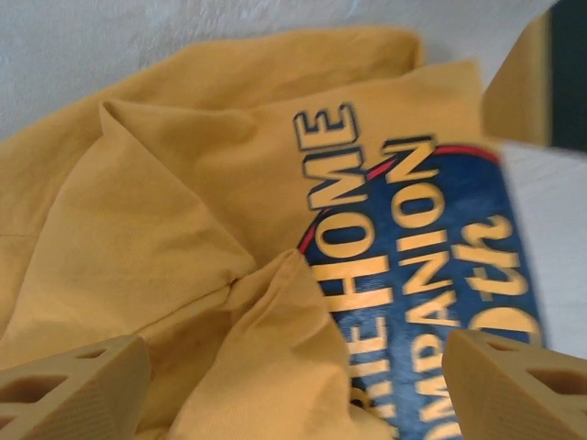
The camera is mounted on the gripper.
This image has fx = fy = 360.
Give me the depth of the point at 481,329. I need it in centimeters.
15.6 centimeters.

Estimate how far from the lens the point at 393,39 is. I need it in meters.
0.164 meters.

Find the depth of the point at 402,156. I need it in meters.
0.147 meters.

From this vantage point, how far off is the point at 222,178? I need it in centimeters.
15.5 centimeters.

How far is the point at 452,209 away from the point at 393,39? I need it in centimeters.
8.3 centimeters.

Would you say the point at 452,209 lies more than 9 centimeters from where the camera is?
Yes.

